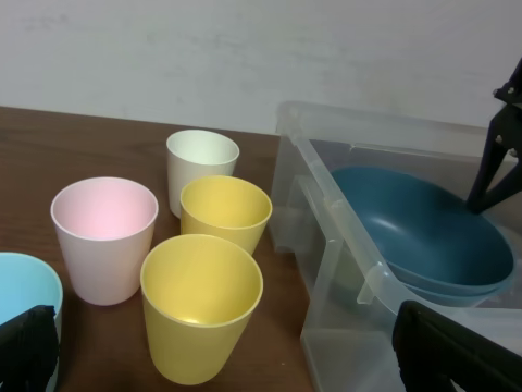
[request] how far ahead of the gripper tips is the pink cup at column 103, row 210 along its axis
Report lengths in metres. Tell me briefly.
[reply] About 0.189 m, forward only.
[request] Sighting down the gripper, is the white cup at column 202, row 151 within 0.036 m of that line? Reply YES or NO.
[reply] NO
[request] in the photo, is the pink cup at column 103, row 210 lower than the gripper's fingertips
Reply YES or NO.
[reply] NO.
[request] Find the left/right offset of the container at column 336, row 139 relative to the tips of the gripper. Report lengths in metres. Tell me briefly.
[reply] 0.128 m right, approximately.
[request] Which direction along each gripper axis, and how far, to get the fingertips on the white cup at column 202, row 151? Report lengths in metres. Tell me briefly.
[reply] Go 0.018 m left, 0.055 m down and 0.301 m forward.
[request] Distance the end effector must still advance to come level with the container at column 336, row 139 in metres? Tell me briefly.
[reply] I'd say 0.303 m.
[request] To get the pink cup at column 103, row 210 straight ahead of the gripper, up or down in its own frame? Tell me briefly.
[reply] It's down in the gripper's frame.
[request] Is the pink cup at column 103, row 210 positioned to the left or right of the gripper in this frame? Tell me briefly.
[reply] Easy: left.
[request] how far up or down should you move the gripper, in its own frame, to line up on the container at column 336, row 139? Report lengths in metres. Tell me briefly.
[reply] Move the gripper 0.042 m down.
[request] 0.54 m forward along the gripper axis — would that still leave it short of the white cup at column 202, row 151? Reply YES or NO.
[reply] NO
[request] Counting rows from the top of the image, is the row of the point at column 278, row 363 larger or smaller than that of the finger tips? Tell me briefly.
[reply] The row number is larger for the point at column 278, row 363.
